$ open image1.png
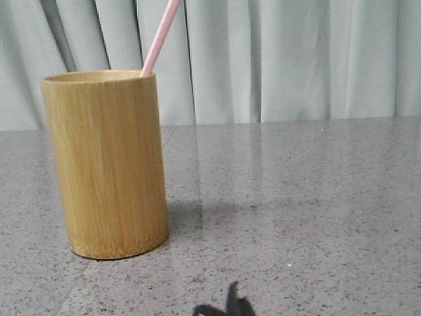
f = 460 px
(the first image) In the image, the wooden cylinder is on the left.
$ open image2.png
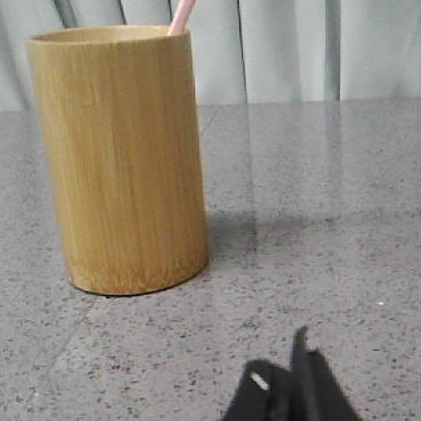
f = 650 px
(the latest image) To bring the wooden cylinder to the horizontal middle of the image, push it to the right.
